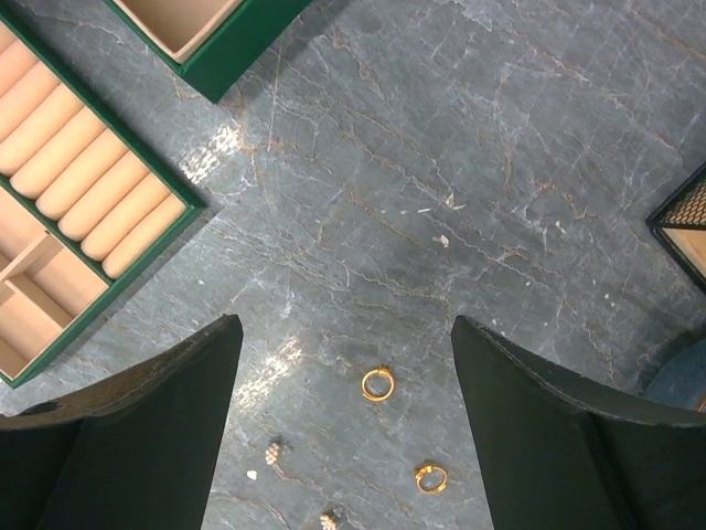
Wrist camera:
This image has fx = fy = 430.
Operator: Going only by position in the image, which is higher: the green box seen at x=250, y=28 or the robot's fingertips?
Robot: The green box seen at x=250, y=28 is higher in the image.
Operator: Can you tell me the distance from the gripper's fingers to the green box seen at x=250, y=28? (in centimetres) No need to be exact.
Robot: About 17 centimetres from the green box seen at x=250, y=28.
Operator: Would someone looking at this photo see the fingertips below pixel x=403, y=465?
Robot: No.
